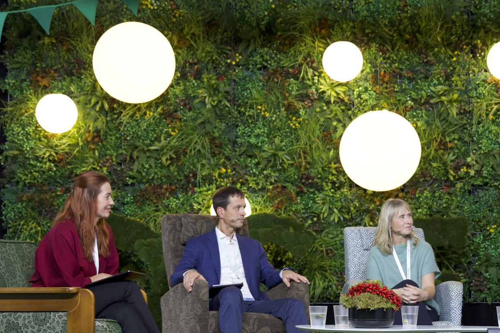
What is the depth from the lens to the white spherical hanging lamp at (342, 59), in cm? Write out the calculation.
Opposite edges: (342, 41), (342, 81)
Real span across the line of sight: about 30.1 cm
Span in the image = 81 - 41 = 40 px
Focal length: about 710 px
Distance = focal length * real span / span in the image = 710 * 30.1 / 40 = 534.3 cm
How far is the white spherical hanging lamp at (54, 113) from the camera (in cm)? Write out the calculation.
Opposite edges: (35, 113), (78, 113)
Real span across the line of sight: about 31.4 cm
Span in the image = 78 - 35 = 43 px
Distance = focal length * real span / span in the image = 710 * 31.4 / 43 = 518.5 cm
